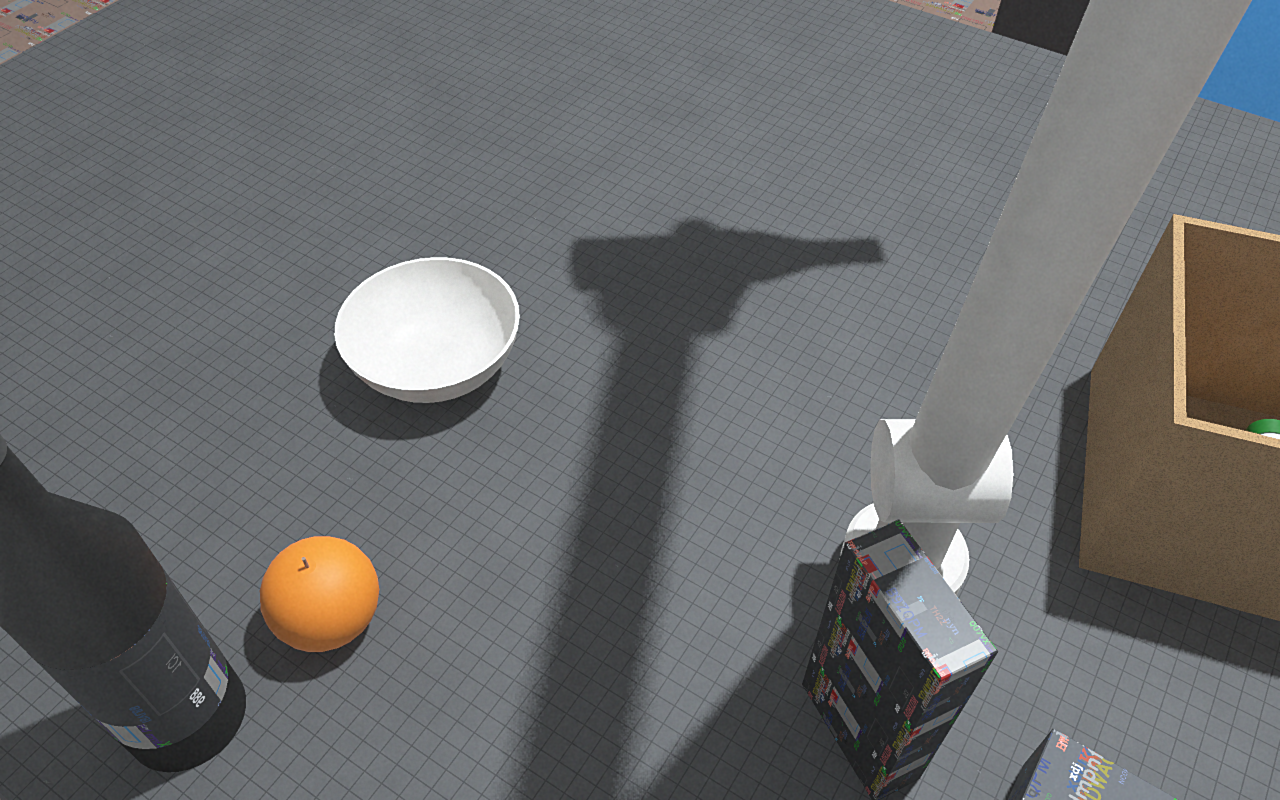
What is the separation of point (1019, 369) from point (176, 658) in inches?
18.98

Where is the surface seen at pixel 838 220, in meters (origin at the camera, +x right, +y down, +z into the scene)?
(0.190, -0.172, 0.986)

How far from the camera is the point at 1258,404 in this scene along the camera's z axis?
830mm

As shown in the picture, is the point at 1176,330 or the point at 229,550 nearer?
the point at 1176,330

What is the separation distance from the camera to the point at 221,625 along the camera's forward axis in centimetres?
71.4

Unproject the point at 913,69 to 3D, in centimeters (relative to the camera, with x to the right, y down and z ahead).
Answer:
(30.5, -36.9, 114.9)

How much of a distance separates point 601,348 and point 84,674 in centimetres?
46.7

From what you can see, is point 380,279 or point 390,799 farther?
point 380,279

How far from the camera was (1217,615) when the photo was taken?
723 mm

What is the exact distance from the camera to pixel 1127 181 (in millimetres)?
409

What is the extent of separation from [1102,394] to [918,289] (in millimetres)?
190

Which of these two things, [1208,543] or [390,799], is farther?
[1208,543]

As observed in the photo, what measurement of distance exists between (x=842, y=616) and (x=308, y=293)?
22.59 inches

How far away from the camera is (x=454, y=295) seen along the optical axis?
2.907 ft

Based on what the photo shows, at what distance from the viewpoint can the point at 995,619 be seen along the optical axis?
720 mm

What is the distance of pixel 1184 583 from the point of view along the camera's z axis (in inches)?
28.45

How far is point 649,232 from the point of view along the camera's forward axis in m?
0.97
